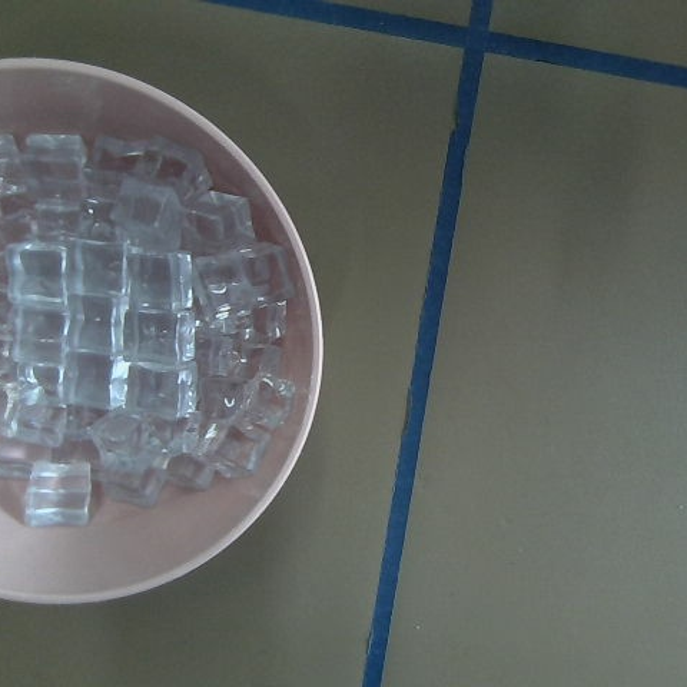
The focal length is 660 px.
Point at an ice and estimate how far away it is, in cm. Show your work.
Location: (57, 497)
Edges: (57, 463), (57, 524)
Span in the image = 524 − 463 = 61 px
True span ≈ 2.7 cm
Depth = focal length × true span ÷ span in the image = 660 × 2.7 ÷ 61 = 29.2 cm
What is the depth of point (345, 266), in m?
0.337
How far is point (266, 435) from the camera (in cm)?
29.2
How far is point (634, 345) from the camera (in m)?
0.349
